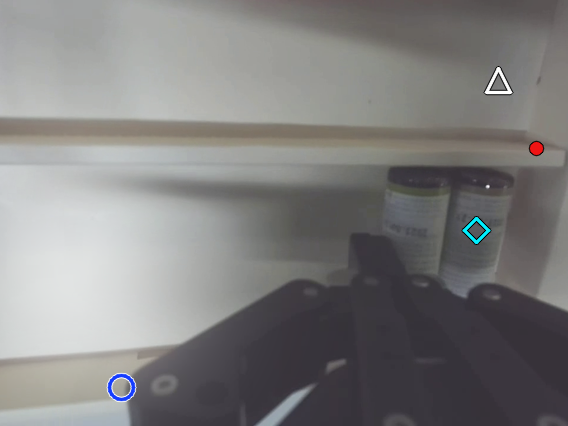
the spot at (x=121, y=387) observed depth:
17.0 centimeters
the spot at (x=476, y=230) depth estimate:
16.1 centimeters
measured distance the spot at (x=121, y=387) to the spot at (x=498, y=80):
19.0 centimeters
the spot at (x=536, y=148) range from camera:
16.2 centimeters
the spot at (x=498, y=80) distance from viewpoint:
16.9 centimeters
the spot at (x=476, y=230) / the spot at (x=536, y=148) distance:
3.8 centimeters
